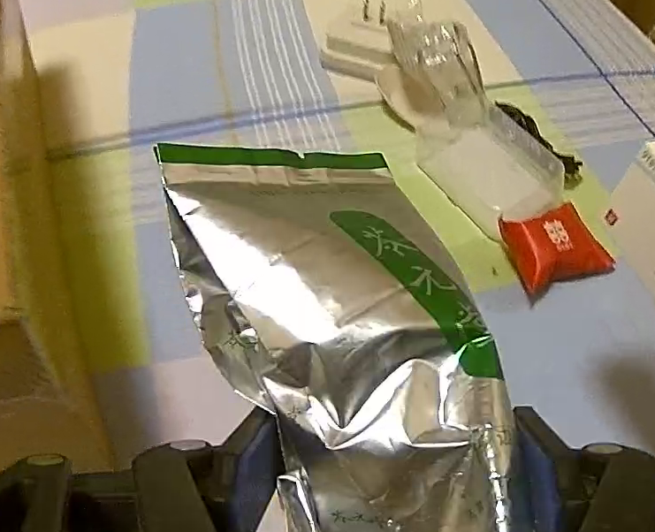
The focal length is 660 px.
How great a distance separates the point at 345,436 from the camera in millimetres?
133

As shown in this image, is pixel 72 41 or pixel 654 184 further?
pixel 72 41

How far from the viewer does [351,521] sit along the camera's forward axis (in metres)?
0.130

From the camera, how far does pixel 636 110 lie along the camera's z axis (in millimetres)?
462

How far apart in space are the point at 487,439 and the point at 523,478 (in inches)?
0.43

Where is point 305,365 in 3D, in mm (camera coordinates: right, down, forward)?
(-5, 21, 138)

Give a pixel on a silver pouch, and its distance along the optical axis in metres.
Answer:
(341,350), 0.137 metres

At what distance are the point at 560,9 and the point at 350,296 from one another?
1.719ft

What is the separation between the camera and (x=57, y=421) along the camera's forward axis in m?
0.223

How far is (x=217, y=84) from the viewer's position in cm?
46.1

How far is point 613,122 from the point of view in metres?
0.451

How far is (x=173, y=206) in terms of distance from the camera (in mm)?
150

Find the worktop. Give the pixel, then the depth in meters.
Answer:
(253, 49), 0.489 meters

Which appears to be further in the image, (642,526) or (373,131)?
(373,131)

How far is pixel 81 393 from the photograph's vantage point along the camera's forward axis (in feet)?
0.851

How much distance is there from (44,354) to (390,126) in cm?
30.1

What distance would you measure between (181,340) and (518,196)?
199 millimetres

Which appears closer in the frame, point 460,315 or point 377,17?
point 460,315

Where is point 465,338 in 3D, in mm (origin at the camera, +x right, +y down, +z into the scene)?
(29, 15, 137)
